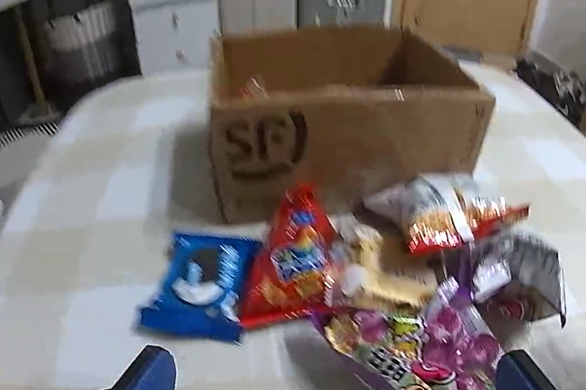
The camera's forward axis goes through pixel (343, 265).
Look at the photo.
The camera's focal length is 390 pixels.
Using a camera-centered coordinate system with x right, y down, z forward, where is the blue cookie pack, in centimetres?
(-7.9, 3.5, 21.2)
